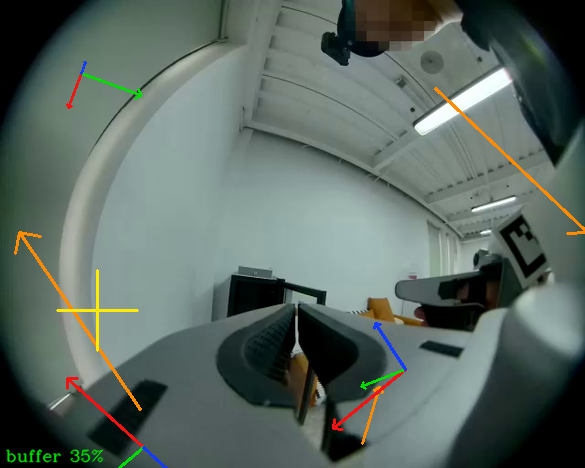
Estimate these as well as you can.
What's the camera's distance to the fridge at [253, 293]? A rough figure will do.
~1.1 m
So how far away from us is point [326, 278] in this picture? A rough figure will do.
~1.5 m
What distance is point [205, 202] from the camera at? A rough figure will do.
~1.0 m
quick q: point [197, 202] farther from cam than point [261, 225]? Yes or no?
no
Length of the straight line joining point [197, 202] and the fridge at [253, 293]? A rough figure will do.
~0.9 m
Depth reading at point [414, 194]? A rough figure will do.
~2.4 m
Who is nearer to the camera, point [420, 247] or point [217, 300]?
point [217, 300]
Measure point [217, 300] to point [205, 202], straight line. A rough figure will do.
~0.9 m
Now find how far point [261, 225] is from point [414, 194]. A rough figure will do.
~3.2 m
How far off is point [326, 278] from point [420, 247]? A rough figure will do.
~2.4 m
